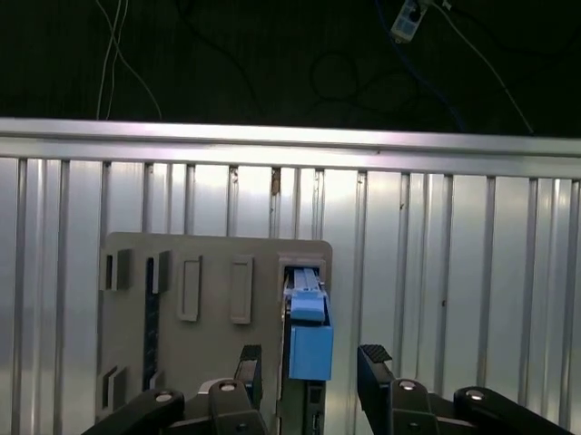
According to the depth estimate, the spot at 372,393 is 12.9 centimeters from the camera.
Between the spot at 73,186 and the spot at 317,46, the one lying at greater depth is the spot at 317,46.
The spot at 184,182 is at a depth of 33.6 centimeters.
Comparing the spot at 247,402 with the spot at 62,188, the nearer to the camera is the spot at 247,402.
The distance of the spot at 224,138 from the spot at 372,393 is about 26.4 centimeters.
